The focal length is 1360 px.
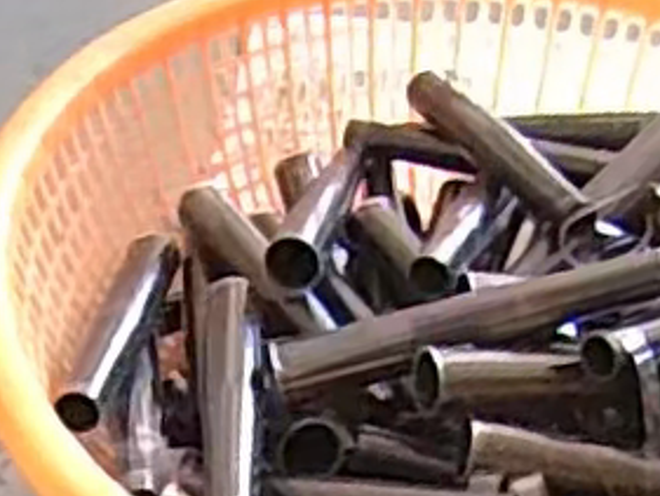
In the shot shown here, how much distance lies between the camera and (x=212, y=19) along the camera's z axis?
624mm

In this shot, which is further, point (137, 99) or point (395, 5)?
point (395, 5)

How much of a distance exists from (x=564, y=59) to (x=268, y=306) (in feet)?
0.731

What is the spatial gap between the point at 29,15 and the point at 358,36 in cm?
73.0

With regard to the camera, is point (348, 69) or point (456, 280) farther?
point (348, 69)

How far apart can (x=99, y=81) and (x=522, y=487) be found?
25.4 cm

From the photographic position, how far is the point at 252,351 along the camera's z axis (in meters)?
0.505

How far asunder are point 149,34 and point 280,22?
76 millimetres

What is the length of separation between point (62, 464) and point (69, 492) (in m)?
0.011

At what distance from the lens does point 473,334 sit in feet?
1.564

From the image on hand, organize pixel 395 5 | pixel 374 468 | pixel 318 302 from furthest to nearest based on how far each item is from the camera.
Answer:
1. pixel 395 5
2. pixel 318 302
3. pixel 374 468

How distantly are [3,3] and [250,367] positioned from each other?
3.114 feet

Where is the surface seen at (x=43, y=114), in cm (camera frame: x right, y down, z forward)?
(-11.6, -5.4, 54.7)

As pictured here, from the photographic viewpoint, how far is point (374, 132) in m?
0.662

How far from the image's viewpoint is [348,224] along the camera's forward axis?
587mm

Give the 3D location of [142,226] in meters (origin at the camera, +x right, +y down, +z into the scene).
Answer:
(-0.084, -0.009, 0.607)

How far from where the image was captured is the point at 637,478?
1.497ft

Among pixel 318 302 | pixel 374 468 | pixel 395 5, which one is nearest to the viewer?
pixel 374 468

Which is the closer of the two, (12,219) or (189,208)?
(12,219)

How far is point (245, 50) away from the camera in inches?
25.27

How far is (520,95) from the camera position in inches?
26.88

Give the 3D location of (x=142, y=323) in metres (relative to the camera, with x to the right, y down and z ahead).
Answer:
(-0.074, 0.030, 0.534)

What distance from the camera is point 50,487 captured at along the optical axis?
40.8 centimetres
